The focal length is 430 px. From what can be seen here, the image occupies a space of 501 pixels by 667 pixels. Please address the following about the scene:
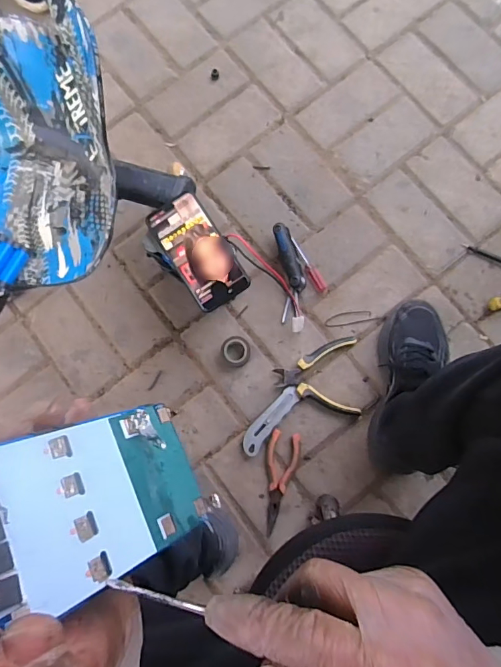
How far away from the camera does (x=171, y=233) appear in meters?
0.607

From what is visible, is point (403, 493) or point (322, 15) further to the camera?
point (322, 15)

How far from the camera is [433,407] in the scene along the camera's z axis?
49.2 centimetres

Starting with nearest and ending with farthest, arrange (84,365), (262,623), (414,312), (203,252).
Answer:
(262,623)
(203,252)
(414,312)
(84,365)

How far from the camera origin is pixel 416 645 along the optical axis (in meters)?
0.169

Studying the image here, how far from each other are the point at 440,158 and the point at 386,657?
78.6 centimetres

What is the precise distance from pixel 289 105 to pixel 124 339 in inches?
20.23

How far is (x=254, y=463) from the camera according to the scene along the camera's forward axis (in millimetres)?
705

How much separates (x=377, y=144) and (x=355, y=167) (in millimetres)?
55

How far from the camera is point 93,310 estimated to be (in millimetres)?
756

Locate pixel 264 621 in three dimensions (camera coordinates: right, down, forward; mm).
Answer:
(6, 118, 179)

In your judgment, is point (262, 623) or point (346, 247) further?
point (346, 247)

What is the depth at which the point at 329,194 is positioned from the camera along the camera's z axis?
0.761 metres

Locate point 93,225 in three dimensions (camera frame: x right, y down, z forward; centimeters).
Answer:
(-22.0, -15.1, 60.8)

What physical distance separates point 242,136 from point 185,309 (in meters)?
0.332

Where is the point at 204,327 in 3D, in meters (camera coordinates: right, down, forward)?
(-0.078, -0.010, 0.744)

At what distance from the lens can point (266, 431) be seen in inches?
27.74

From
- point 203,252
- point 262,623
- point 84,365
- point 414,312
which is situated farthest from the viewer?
point 84,365

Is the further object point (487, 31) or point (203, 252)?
point (487, 31)

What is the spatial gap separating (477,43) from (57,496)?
96.4 cm

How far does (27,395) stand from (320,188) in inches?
24.53

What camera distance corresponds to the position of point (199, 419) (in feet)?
2.380

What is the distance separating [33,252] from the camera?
23.47 inches
